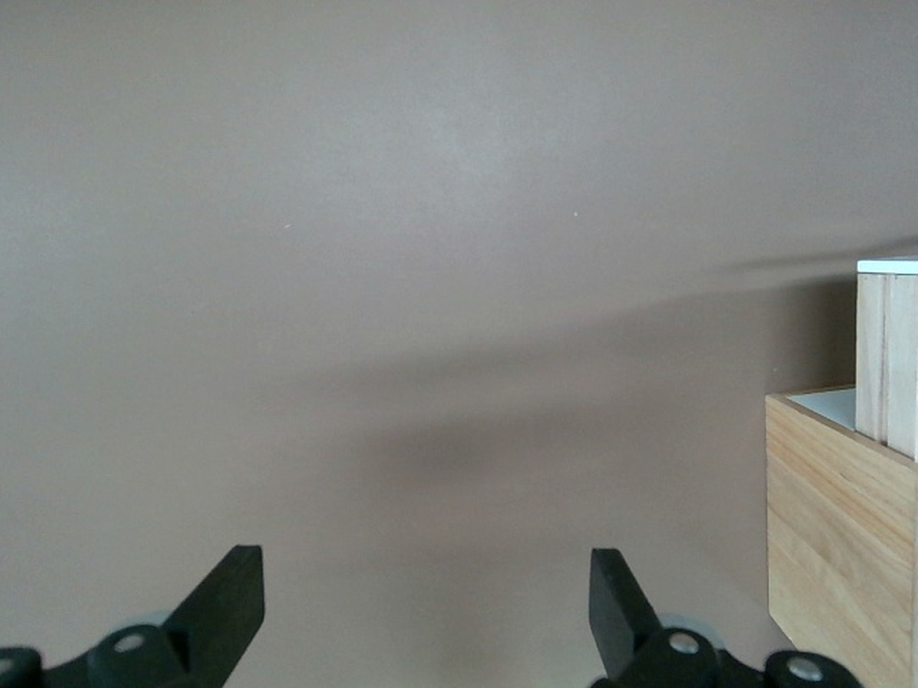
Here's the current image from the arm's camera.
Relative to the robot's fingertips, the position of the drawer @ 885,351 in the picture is higher.
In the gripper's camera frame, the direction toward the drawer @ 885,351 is up.
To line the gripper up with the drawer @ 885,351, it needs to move 320 mm to the right.
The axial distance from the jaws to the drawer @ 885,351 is 246 mm.
